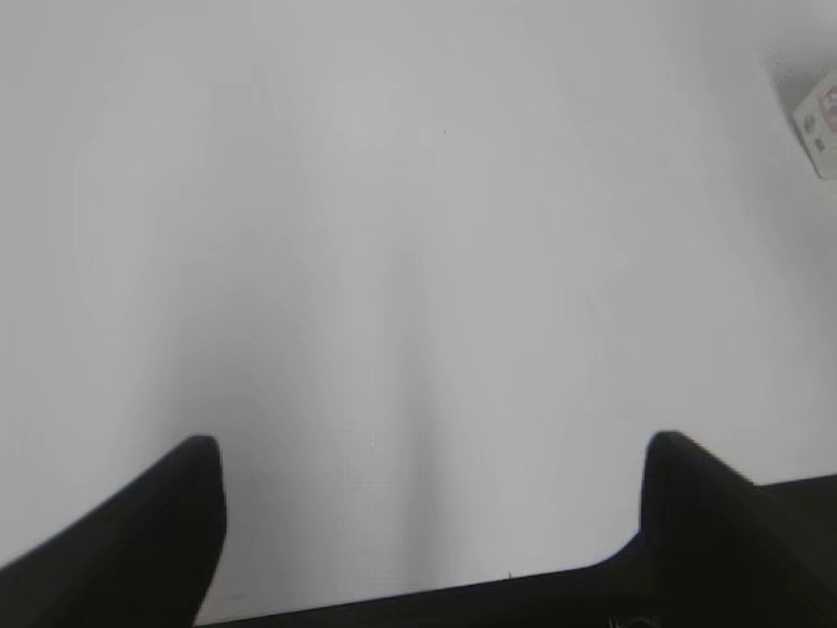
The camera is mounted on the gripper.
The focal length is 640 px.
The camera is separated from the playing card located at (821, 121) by 38.2 cm.
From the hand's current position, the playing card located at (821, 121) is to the right.
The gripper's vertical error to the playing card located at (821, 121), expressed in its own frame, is 3.3 cm up.
